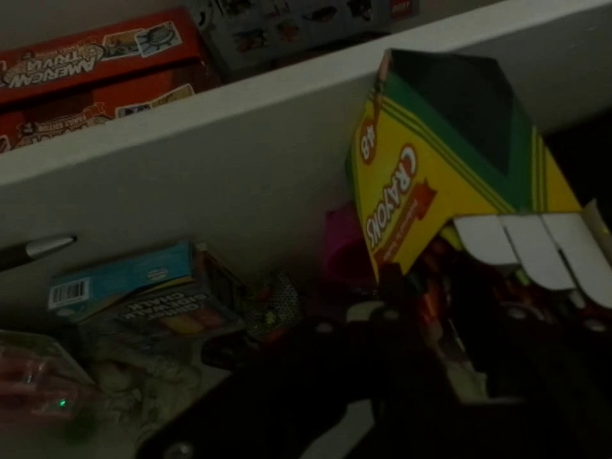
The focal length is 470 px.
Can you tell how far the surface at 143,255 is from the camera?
Around 0.272 metres.

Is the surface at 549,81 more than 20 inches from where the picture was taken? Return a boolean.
False

